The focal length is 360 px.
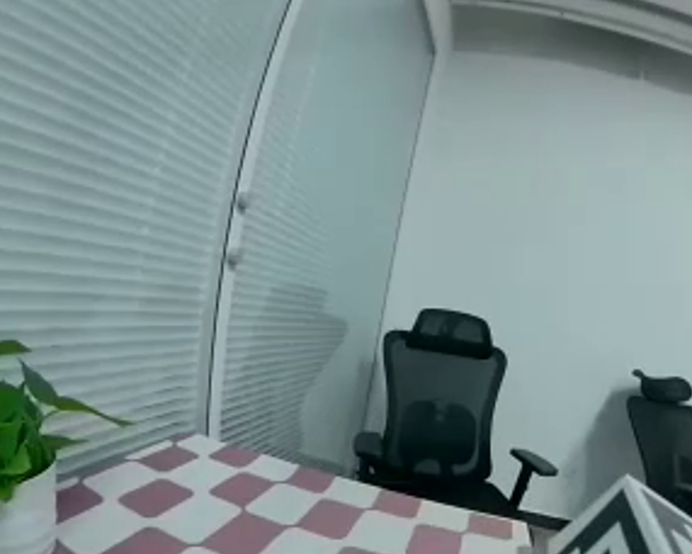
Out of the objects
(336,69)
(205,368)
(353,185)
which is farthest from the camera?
(353,185)

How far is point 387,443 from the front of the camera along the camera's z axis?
1303 millimetres

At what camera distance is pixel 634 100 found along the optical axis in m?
1.73

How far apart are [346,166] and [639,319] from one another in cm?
157.9

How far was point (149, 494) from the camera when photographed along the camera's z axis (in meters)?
0.40

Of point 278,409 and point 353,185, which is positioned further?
point 353,185

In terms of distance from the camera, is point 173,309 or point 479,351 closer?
point 173,309

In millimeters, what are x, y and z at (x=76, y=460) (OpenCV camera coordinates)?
(-398, 228, 434)

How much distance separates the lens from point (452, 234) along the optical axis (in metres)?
1.83

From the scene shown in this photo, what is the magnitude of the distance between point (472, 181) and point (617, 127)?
35.31 inches

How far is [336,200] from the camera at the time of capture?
3.841 ft

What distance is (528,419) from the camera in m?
1.59

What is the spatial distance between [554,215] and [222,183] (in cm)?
161.5

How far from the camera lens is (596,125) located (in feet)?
5.75

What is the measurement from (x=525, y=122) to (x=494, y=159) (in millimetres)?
289

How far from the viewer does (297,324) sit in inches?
40.36

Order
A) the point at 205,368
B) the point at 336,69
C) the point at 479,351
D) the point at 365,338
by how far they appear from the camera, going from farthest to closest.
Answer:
the point at 365,338, the point at 479,351, the point at 336,69, the point at 205,368

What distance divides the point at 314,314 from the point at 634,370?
1.54m

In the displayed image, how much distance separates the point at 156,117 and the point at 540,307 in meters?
1.70

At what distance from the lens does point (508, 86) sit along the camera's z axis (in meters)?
1.92

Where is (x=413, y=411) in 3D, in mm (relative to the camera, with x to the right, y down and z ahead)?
(260, 521, 1347)

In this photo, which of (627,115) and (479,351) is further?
(627,115)

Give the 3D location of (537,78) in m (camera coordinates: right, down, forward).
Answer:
(1.000, -1.172, 1.893)
